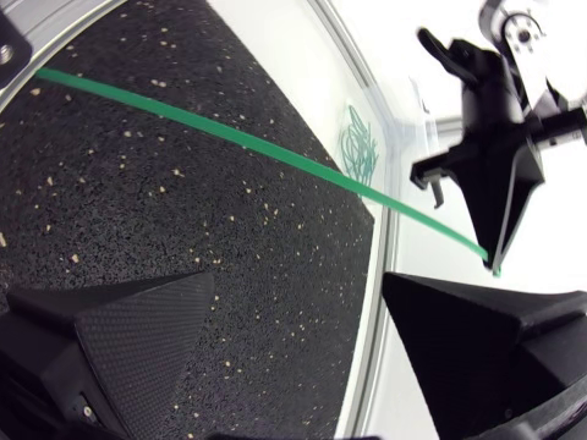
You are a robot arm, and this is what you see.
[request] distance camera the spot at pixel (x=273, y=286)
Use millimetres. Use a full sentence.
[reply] Looking through the camera, the spot at pixel (x=273, y=286) is about 321 mm away.
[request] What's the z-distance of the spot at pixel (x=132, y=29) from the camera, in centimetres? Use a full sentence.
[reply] Seen from the camera, the spot at pixel (x=132, y=29) lies at a depth of 18.1 cm.
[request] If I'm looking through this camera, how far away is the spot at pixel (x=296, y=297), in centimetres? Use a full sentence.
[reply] Seen from the camera, the spot at pixel (x=296, y=297) lies at a depth of 35.4 cm.
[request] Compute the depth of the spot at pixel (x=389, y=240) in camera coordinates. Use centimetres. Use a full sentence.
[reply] The depth of the spot at pixel (x=389, y=240) is 65.7 cm.
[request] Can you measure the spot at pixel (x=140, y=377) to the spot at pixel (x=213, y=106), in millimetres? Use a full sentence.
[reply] distance from the spot at pixel (x=140, y=377) to the spot at pixel (x=213, y=106) is roughly 268 mm
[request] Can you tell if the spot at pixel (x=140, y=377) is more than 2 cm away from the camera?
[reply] Yes.
